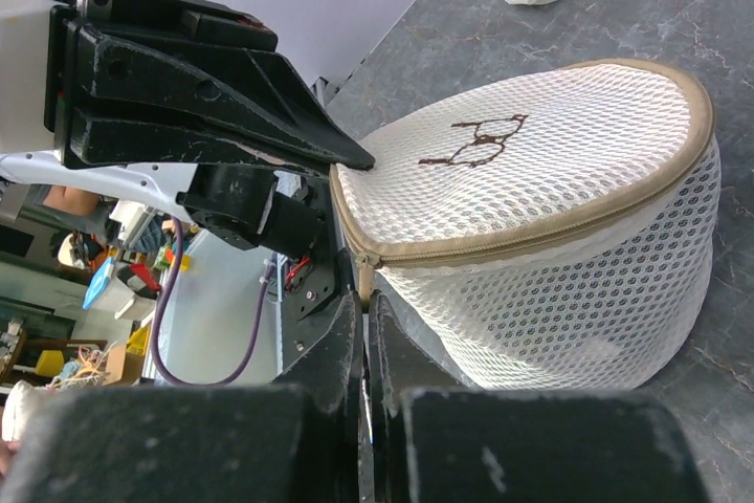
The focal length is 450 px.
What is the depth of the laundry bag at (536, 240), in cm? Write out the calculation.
Real size ≈ 13.6 cm
Endpoints: (359, 278), (717, 202)
Apparent size = √((717 − 359)² + (278 − 202)²) = 366 px
Distance = focal length × real size ÷ apparent size = 450 × 13.6 ÷ 366 = 16.7 cm
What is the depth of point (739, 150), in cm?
23.1
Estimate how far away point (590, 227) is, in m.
0.148
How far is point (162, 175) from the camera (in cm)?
42.3
